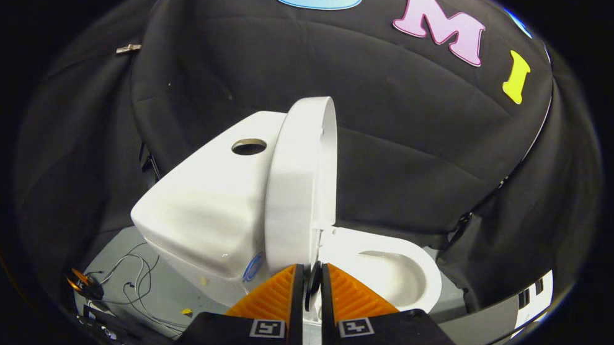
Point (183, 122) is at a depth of 28.3 inches.
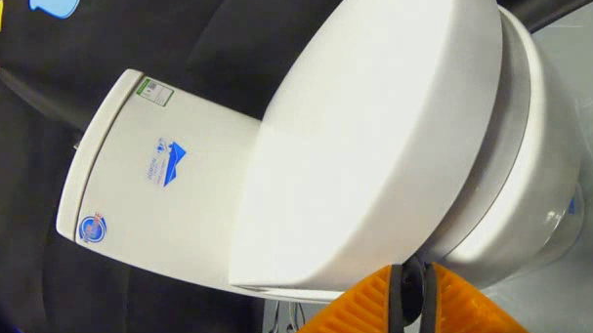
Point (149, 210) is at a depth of 18.4 inches.
